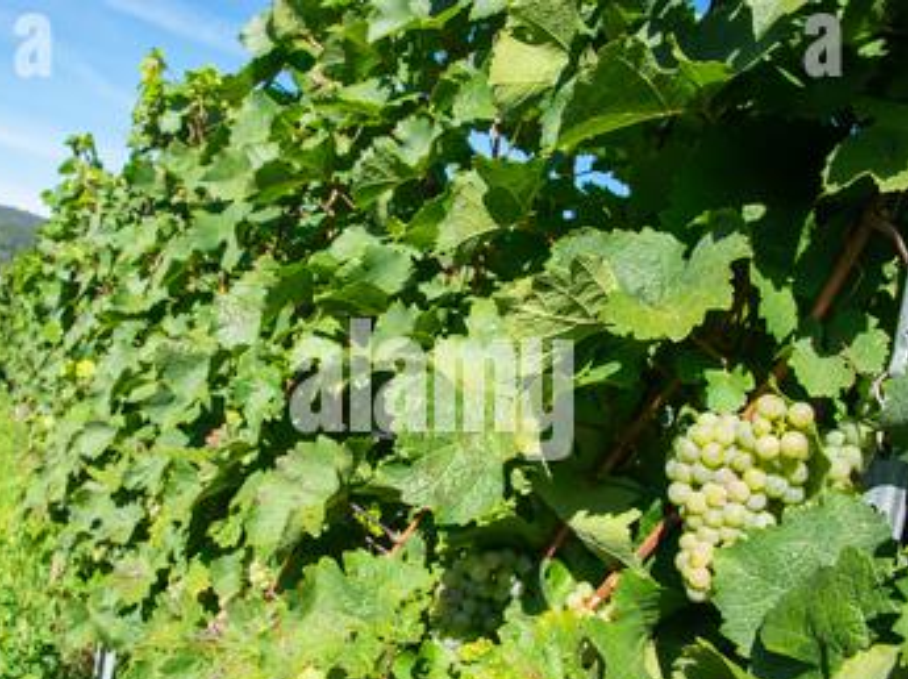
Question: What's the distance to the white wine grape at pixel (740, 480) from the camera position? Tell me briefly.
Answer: The z-distance from the camera to the white wine grape at pixel (740, 480) is 1.10 m.

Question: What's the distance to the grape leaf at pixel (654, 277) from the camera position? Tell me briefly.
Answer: The z-distance from the camera to the grape leaf at pixel (654, 277) is 1.14 m.

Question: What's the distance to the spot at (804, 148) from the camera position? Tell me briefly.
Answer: The z-distance from the camera to the spot at (804, 148) is 1.14 m.

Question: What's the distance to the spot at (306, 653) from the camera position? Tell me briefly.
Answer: The z-distance from the camera to the spot at (306, 653) is 1.39 m.

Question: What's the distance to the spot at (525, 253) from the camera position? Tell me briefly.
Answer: The z-distance from the camera to the spot at (525, 253) is 1.38 m.

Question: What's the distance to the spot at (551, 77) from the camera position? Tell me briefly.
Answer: The z-distance from the camera to the spot at (551, 77) is 1.28 m.

